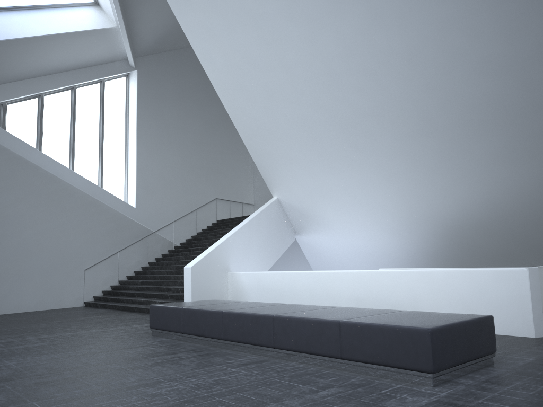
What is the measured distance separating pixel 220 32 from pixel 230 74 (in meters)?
1.40

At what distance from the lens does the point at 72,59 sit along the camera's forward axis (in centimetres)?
1648

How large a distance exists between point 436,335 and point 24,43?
14225 mm

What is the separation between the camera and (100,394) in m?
4.71

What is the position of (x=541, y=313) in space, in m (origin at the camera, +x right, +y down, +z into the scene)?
(4.28, 1.74, 7.45)

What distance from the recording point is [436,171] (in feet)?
35.5

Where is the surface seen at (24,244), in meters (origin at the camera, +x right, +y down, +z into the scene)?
(-7.86, 1.31, 14.98)

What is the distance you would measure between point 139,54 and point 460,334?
717 inches

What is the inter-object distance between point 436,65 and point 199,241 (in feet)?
44.1

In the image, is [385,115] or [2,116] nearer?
[385,115]

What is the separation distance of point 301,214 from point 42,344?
10.5 metres

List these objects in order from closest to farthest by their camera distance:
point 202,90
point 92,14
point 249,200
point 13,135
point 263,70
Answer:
1. point 263,70
2. point 13,135
3. point 92,14
4. point 202,90
5. point 249,200

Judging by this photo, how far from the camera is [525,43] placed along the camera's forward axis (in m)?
7.28

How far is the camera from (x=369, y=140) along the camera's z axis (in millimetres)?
11410

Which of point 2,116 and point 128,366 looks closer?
point 128,366

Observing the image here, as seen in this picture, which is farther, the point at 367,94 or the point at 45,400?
the point at 367,94

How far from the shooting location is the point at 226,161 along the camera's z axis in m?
24.5

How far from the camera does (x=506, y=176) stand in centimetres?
962

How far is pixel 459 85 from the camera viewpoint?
8619 millimetres

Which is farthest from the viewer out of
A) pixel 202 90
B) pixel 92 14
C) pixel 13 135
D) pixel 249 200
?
pixel 249 200

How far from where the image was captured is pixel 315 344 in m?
5.73

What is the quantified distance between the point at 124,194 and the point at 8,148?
5.18 m

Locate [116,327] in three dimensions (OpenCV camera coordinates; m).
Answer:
(-3.36, 2.69, 10.21)
